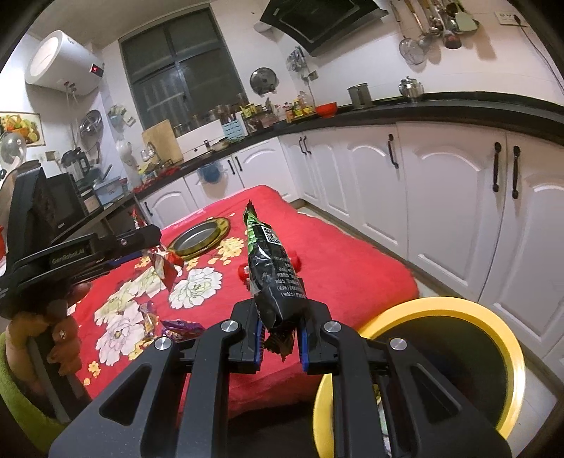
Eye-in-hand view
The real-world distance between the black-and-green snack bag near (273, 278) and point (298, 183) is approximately 1.76 m.
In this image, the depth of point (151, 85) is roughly 1.69 m.
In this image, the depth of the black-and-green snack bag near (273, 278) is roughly 0.09 m.
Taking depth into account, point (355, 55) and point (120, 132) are 2.22 m apart.
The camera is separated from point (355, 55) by 1.06 m.
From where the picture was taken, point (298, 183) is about 1.78 m away.
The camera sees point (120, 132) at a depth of 1.59 m.
